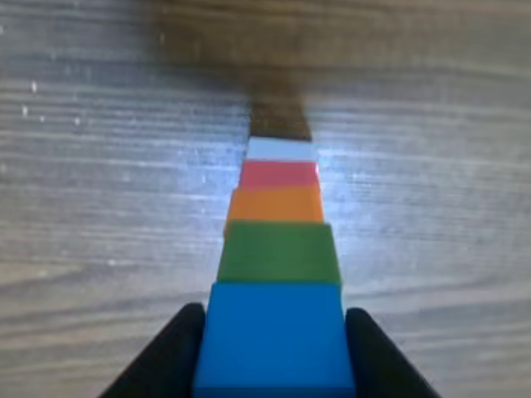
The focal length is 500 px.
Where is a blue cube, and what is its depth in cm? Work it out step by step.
Location: (272, 377)
Edges: (198, 364), (349, 364)
Size in pixels = 349 - 198 = 151 px
Physical size: about 2.4 cm
Distance = focal length * physical size / size in pixels = 500 * 2.4 / 151 = 7.9 cm
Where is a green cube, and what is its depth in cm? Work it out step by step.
Location: (276, 252)
Edges: (224, 250), (336, 252)
Size in pixels = sqrt((336 - 224)^2 + (252 - 250)^2) = 112 px
Physical size: about 2.5 cm
Distance = focal length * physical size / size in pixels = 500 * 2.5 / 112 = 11.2 cm
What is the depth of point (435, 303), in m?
0.228
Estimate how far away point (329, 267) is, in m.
0.103
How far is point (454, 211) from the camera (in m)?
0.211
